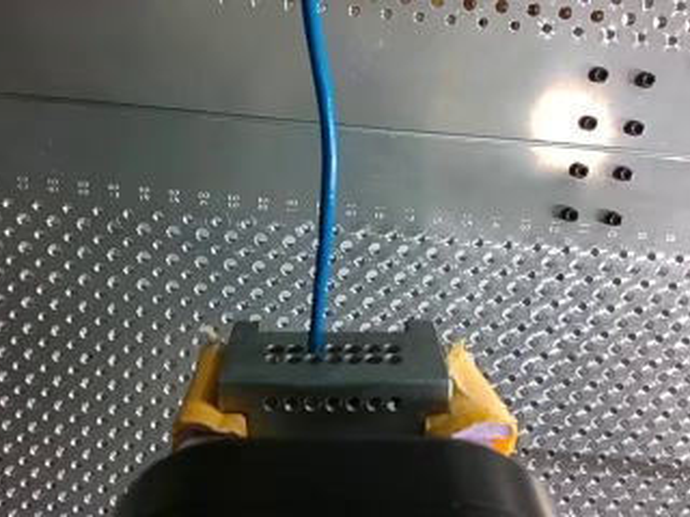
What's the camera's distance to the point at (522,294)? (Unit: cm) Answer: I'd estimate 46.4cm.
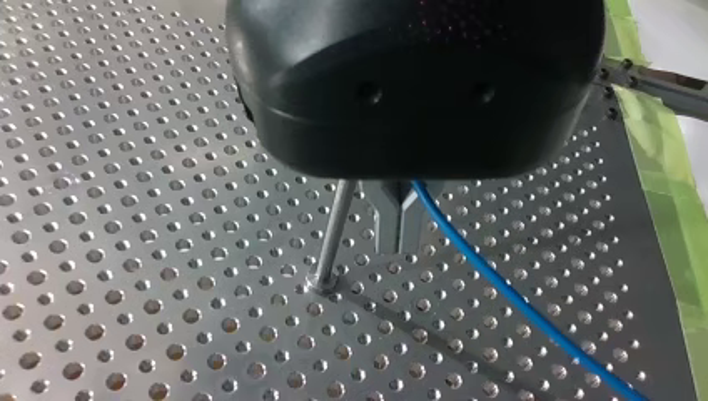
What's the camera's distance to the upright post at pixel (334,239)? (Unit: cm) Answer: I'd estimate 25.5cm.
